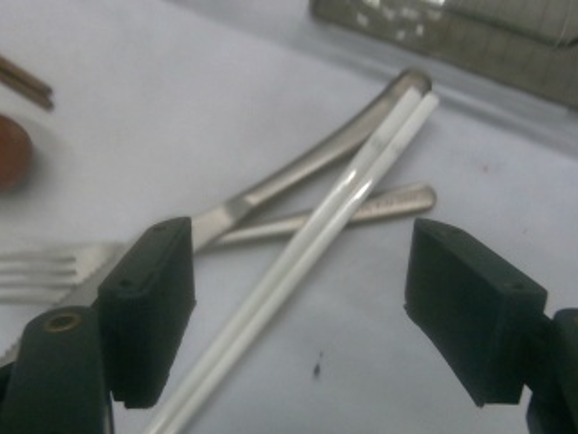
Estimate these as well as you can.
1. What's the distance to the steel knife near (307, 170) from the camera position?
6.9 in
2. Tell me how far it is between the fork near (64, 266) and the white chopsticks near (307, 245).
4.1 in
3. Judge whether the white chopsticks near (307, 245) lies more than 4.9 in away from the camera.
yes
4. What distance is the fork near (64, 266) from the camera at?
6.3 in
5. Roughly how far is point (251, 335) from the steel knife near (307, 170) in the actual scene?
2.9 in
